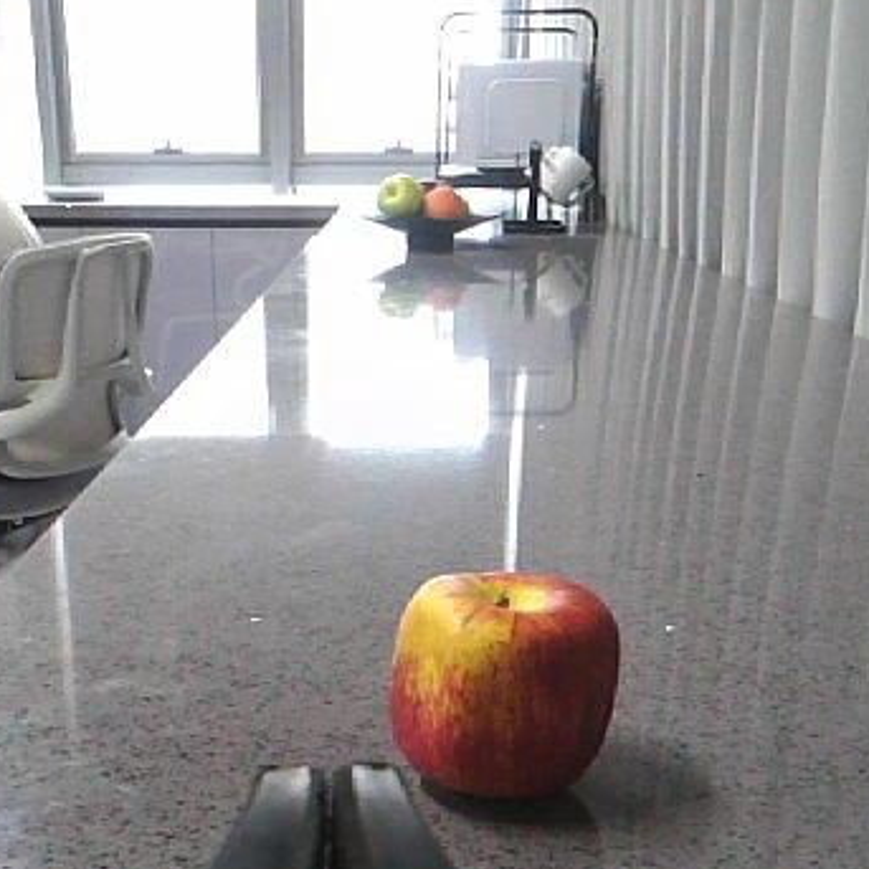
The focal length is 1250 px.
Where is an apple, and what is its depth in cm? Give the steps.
Position in the image: (502, 652)
Edges: (391, 685), (616, 685)
Span in the image = 616 − 391 = 225 px
Actual span ≈ 7.0 cm
Depth = focal length × actual span ÷ span in the image = 1250 × 7.0 ÷ 225 = 38.9 cm
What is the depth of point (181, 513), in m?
0.717
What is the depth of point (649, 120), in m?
2.244
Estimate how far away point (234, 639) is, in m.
0.528
